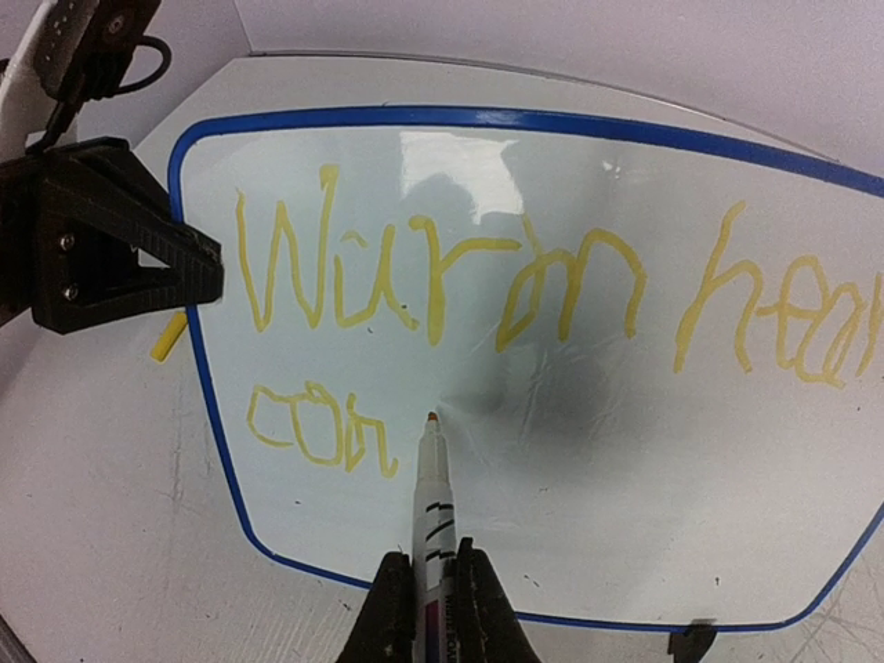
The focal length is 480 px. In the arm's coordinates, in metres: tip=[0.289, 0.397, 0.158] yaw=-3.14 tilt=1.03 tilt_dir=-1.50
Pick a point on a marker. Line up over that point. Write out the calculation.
Marker: pixel (431, 477)
Spot straight below the gripper: (474, 587)
Gap right in the picture: about -0.004 m
Gap up in the picture: about 0.025 m
Picture right, in the arm's axes = (cos(yaw), sin(yaw)) = (cos(-3.14), sin(-3.14)) = (-1.000, -0.002)
Picture up, in the arm's axes = (-sin(yaw), cos(yaw)) = (0.002, -1.000)
Move = gap right * picture right + gap up * picture up = -0.004 * (-1.000, -0.002) + 0.025 * (0.002, -1.000) = (0.004, -0.025) m
New position = tip + move = (0.289, 0.397) + (0.004, -0.025) = (0.293, 0.372) m
Length of the move = sqrt(0.004^2 + (-0.025)^2) = 0.025 m
Lined up before moving (within 0.02 m)? 0.025 >= 0.02, so no
